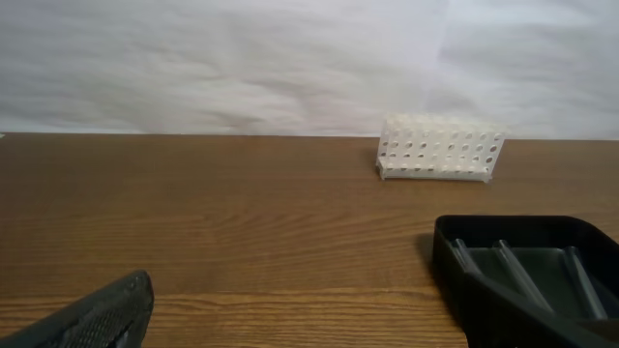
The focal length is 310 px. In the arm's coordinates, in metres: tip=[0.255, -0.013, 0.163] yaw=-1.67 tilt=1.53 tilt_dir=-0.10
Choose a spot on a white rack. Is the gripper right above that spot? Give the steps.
White rack: pixel (432, 148)
Going straight down, the gripper lands: below the image
Error right in the image ≈ 0.189 m
Error up in the image ≈ 0.372 m
Image right, in the arm's axes = (cos(yaw), sin(yaw)) = (cos(-1.67), sin(-1.67)) = (-0.099, -0.995)
Image up, in the arm's axes = (-sin(yaw), cos(yaw)) = (0.995, -0.099)
Move = error right × image right + error up × image up = 0.189 × (-0.099, -0.995) + 0.372 × (0.995, -0.099) = (0.351, -0.225) m
Target = tip + move = (0.255, -0.013) + (0.351, -0.225) = (0.606, -0.238) m
Distance to move = √(0.351² + (-0.225)²) = 0.417 m
Lined up (within 0.02 m)? 0.417 ≥ 0.02, so no
